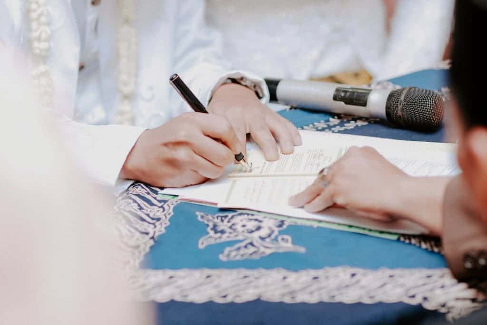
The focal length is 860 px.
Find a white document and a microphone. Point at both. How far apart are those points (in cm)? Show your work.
White document: at (304, 172), depth ≈ 84.9 cm
Microphone: at (363, 102), depth ≈ 101.8 cm
Difference in the image plane ≈ 11.6 cm
Depth difference = 101.8 - 84.9 = 16.9 cm
Total distance = sqrt(difference in the image plane^2 + depth difference^2) = sqrt(11.6^2 + 16.9^2) = 20.5 cm
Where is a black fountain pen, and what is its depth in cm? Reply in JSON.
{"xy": [199, 108], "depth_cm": 87.8}
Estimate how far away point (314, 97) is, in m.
1.072
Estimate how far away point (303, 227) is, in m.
0.767
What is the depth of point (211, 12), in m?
1.240
